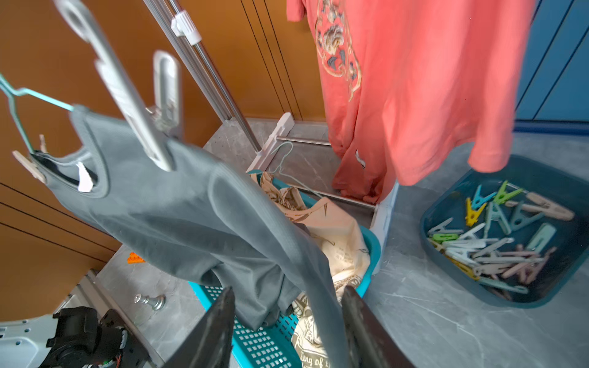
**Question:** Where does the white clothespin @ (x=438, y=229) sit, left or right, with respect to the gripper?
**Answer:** right

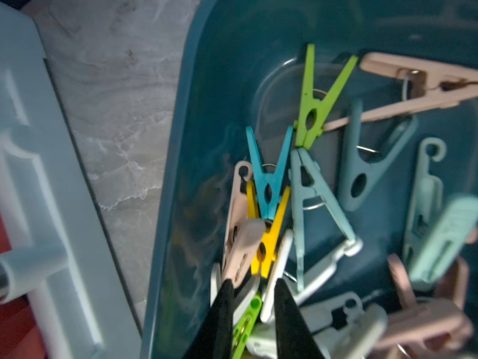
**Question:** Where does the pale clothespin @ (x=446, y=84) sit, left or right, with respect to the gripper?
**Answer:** right

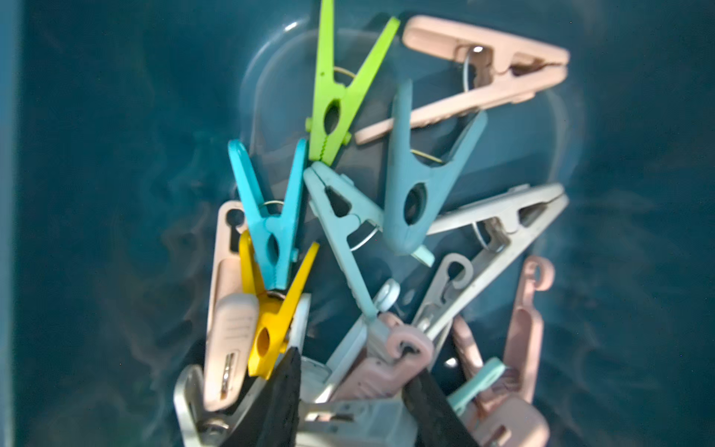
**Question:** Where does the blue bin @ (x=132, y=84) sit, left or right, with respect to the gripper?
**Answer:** left

